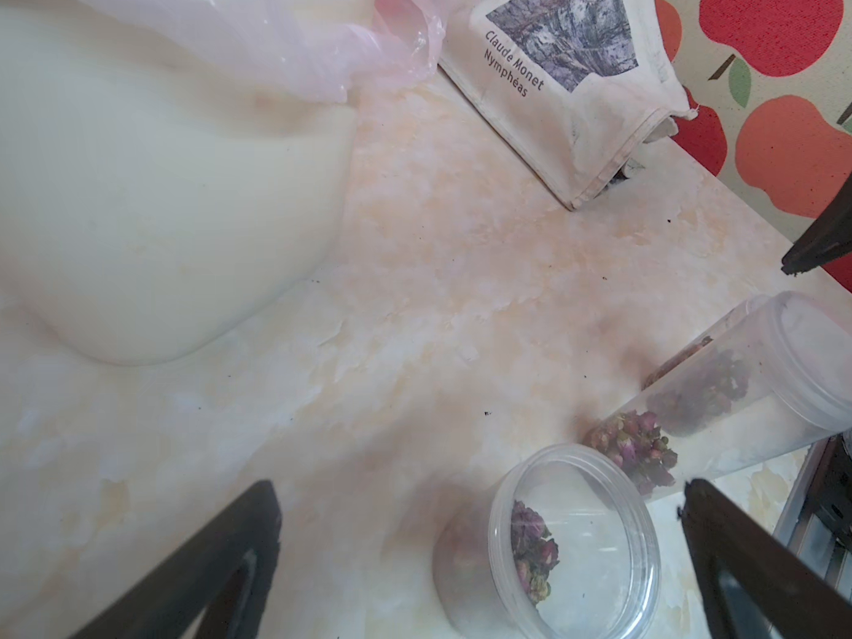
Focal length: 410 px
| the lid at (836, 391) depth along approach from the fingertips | 7.1 cm |
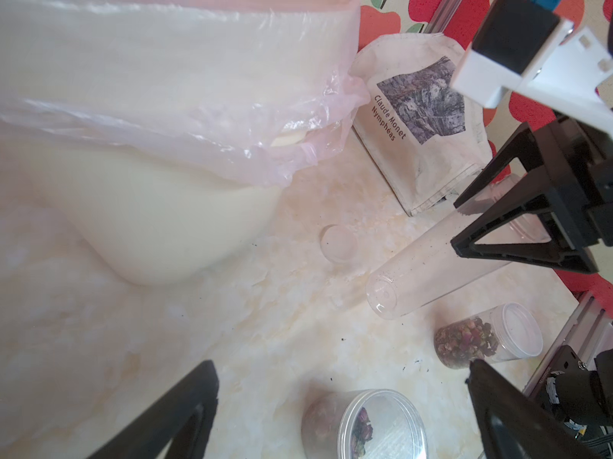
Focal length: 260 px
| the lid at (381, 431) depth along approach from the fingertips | 4.4 cm |
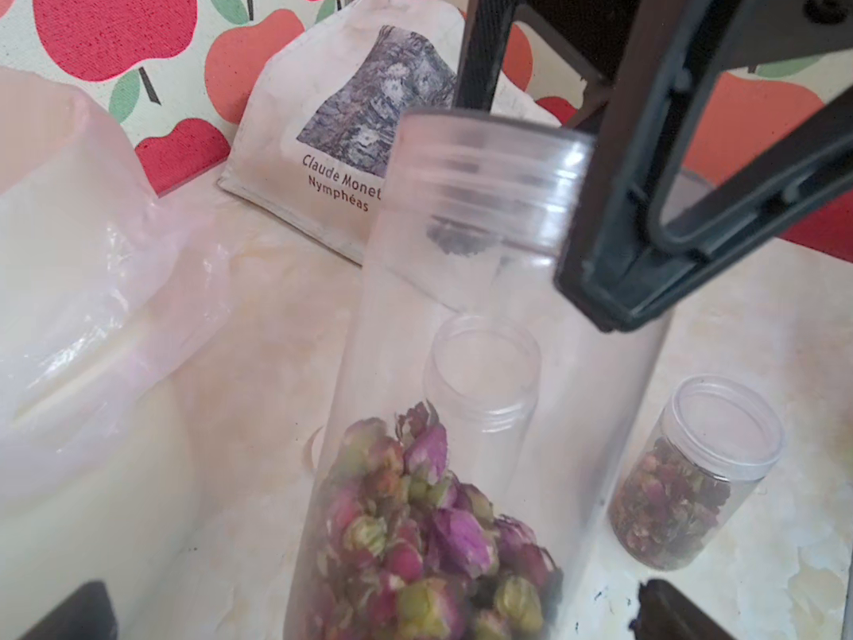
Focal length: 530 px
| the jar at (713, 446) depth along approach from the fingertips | 14.8 cm |
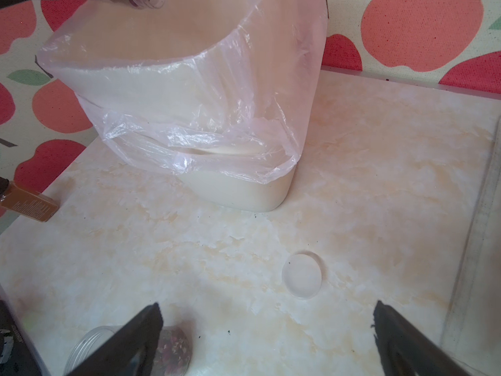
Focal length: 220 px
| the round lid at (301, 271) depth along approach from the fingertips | 17.9 cm |
